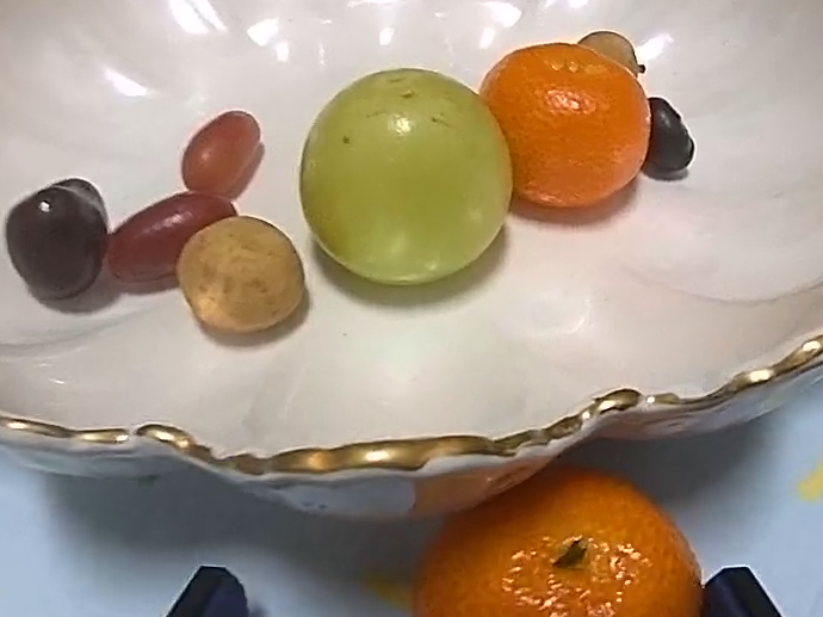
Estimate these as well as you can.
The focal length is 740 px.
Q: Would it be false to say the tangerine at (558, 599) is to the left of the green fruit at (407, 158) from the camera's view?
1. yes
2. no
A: 1.
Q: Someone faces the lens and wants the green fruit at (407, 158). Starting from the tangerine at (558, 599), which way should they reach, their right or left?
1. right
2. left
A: 1.
